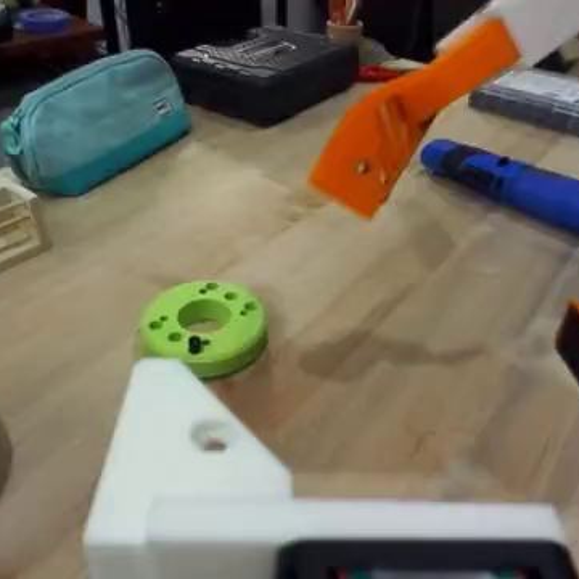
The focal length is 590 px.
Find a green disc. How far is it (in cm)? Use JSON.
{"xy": [203, 320], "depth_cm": 43.7}
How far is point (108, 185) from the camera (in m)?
0.61
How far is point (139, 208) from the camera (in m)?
0.57
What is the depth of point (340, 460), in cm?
34.5
